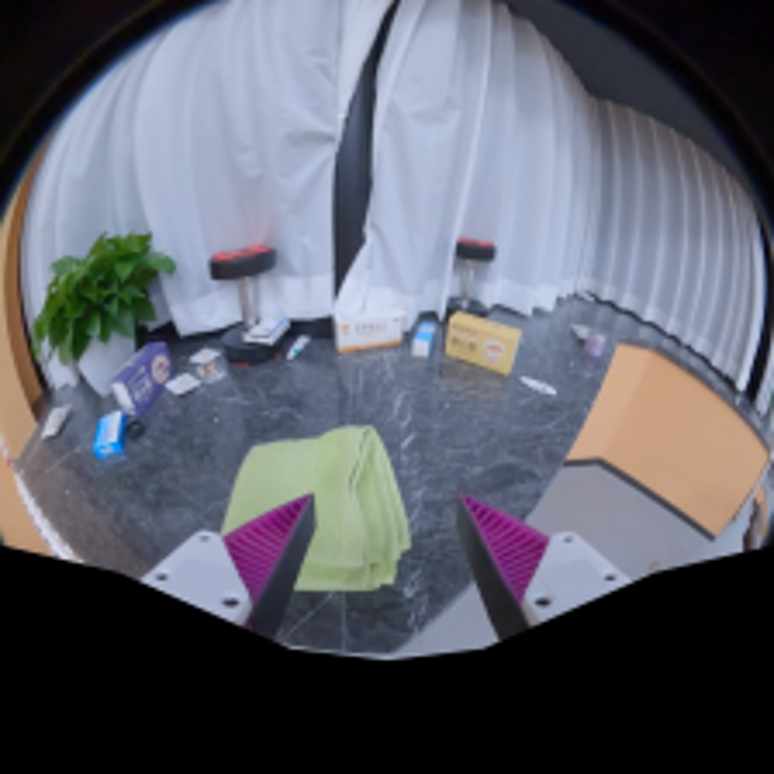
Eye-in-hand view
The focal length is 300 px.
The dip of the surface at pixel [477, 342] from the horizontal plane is 85 deg.
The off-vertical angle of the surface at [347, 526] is 60 deg.
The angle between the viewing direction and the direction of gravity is 55 deg.
